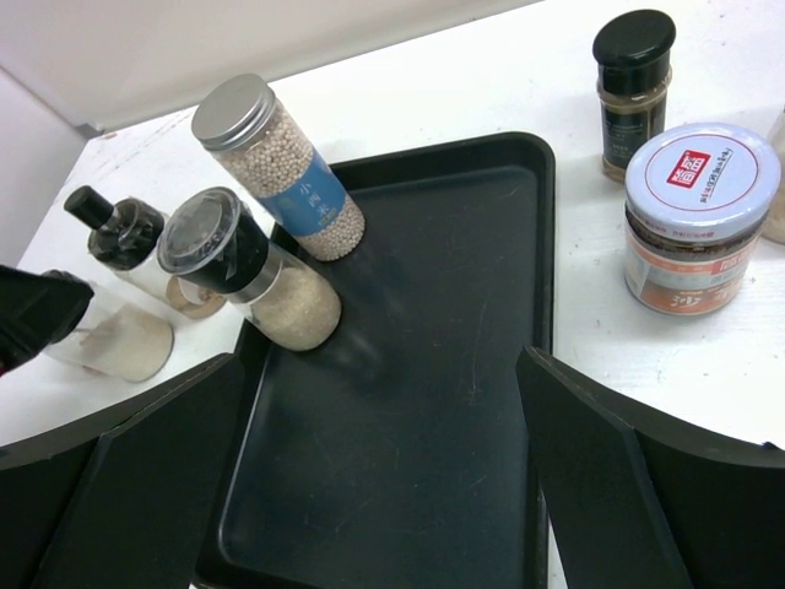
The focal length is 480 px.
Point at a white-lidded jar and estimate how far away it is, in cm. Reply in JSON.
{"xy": [702, 183], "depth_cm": 21.5}
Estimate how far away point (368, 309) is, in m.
0.377
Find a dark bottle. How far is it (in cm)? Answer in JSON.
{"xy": [631, 49], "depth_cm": 25.8}
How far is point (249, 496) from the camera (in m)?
0.342
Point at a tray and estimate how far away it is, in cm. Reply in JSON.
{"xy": [383, 473], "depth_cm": 31.1}
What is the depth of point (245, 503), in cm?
34.0
